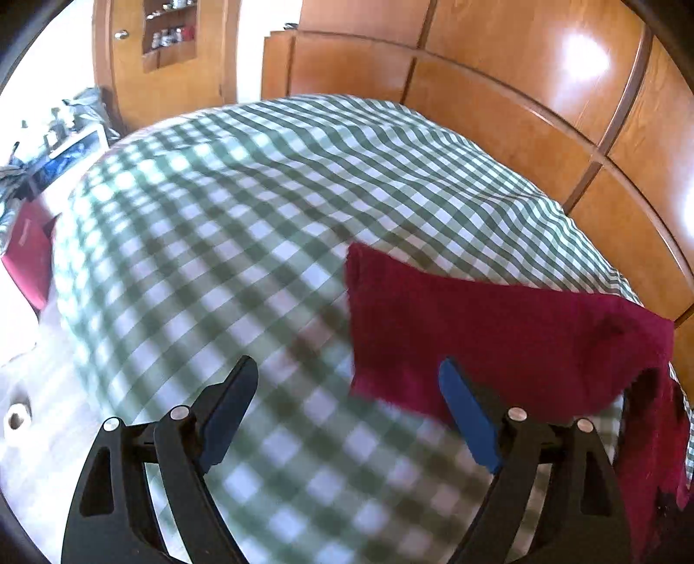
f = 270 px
For this image, determine the depth of the bed at pixel <243, 208>. [centimeters] Digits only.
18.7
How far are the point at <414, 118> and the bed at pixel <243, 208> from each other, in centimeters? Digits only.
34.8
Compare the point at <370, 362> with the point at <414, 118>: which one is closer to the camera?
point at <370, 362>
